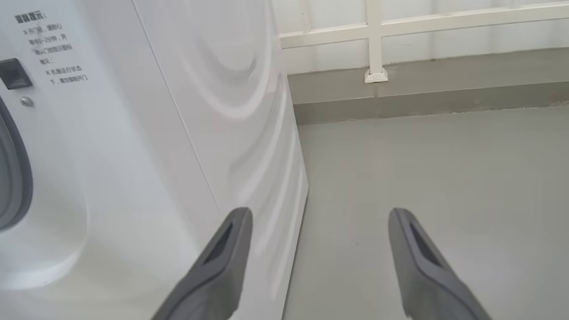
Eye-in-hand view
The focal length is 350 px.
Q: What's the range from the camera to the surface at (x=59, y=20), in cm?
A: Approximately 22.5 centimeters.
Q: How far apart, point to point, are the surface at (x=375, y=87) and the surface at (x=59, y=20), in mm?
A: Roughly 1019 millimeters.
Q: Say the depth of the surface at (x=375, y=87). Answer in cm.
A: Close to 113.4 centimeters.
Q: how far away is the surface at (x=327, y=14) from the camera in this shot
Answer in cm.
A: About 116.9 centimeters from the camera.
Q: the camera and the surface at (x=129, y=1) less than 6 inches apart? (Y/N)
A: N
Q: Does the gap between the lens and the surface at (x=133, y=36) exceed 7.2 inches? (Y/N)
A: Y
